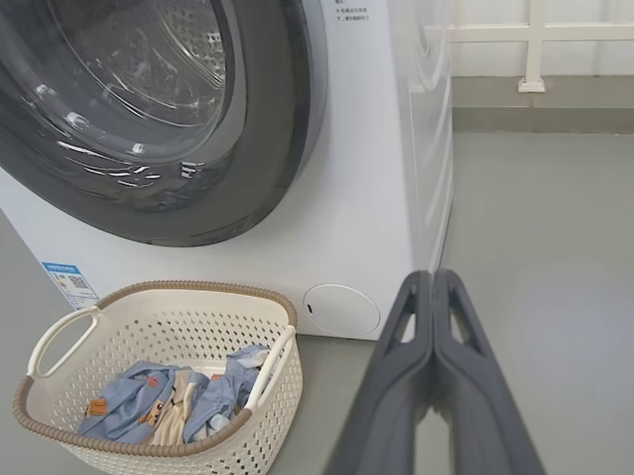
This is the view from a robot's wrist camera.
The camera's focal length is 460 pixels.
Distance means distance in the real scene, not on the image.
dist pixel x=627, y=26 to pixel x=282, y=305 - 101.1 centimetres
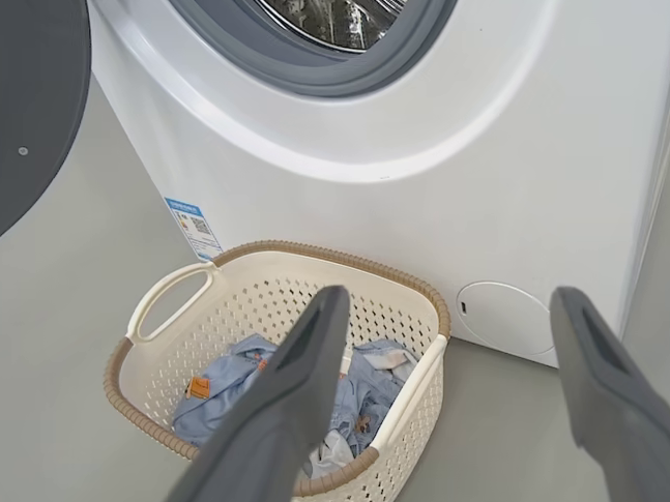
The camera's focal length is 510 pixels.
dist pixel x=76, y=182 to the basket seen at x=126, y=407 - 76.0 centimetres
